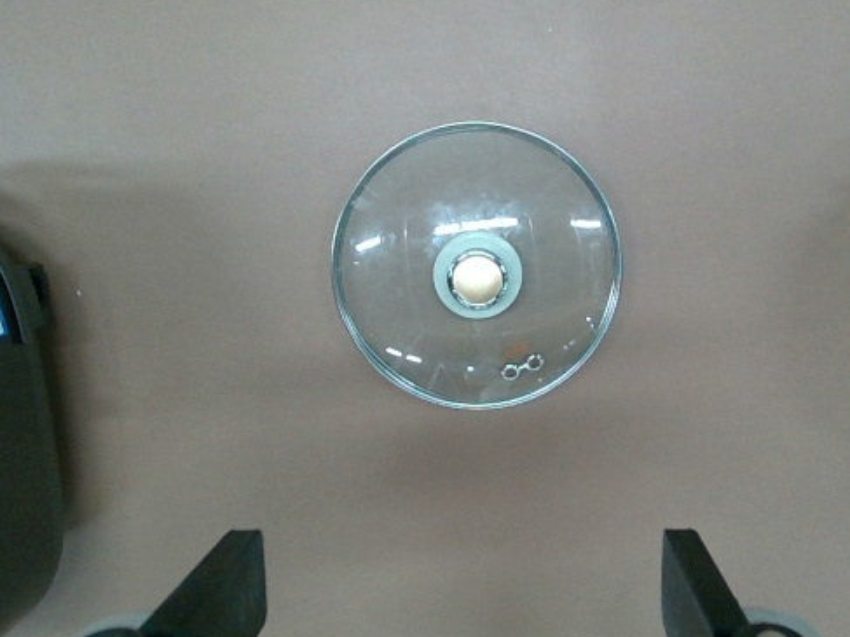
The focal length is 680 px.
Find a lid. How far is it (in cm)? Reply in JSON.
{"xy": [477, 264], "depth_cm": 50.2}
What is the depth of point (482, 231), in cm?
55.3
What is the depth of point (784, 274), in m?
0.572
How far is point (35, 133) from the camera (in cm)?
53.8
